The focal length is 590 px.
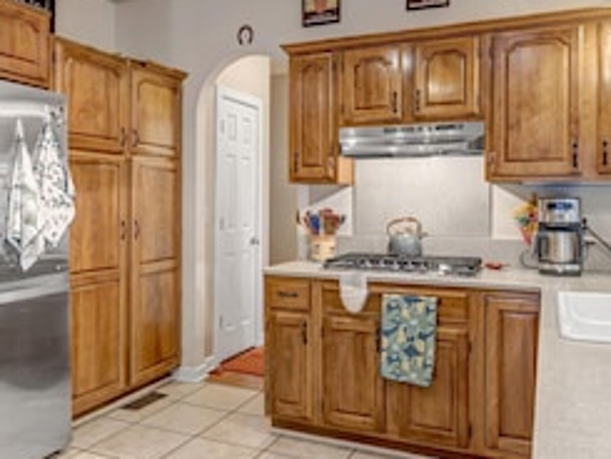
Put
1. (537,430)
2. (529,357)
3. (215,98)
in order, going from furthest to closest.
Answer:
(215,98) > (529,357) > (537,430)

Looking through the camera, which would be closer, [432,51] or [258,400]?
[432,51]

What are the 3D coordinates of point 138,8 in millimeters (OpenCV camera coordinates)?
(-1280, -1669, 4280)

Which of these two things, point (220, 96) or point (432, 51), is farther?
point (220, 96)

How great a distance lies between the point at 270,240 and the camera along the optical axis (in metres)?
5.46

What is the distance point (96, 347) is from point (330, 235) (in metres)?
1.56

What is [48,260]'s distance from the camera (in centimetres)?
285

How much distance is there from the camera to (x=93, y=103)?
338 centimetres

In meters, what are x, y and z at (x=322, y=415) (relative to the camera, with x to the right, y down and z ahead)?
(0.07, 0.99, 3.26)

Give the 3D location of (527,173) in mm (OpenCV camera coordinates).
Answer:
(1100, -294, 3088)

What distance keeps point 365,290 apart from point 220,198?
1734 millimetres

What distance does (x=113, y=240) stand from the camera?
3559 millimetres

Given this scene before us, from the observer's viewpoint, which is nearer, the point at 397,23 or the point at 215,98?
the point at 397,23

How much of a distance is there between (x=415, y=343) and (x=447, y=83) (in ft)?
4.52

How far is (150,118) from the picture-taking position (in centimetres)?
385

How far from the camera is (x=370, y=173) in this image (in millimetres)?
3686

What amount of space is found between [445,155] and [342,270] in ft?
2.97

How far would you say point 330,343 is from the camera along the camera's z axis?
3.22 metres

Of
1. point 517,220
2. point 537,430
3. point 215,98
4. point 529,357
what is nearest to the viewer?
point 537,430

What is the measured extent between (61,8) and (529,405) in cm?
369

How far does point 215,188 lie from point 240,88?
1.03 metres

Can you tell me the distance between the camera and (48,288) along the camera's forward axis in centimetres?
286

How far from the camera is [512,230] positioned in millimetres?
3422
